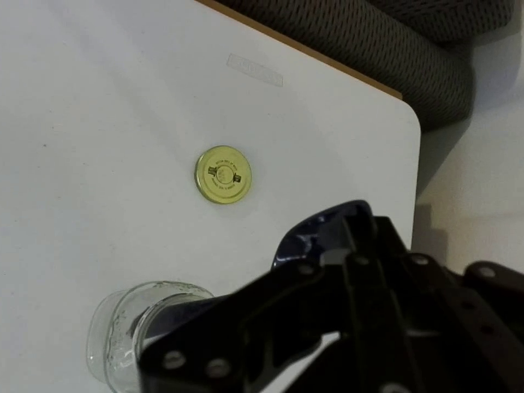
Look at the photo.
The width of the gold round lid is 2.6 inches.
